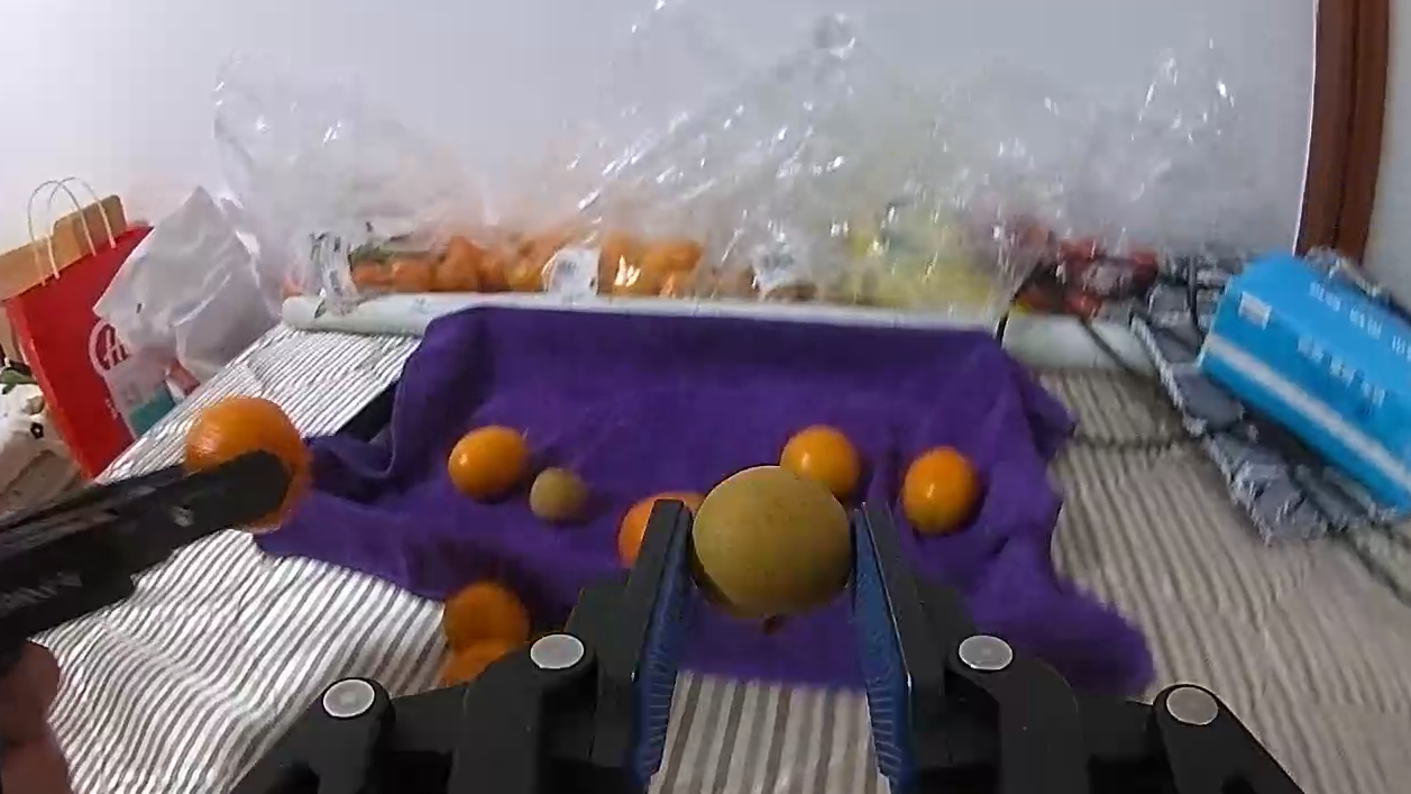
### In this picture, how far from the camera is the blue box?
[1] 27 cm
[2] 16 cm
1

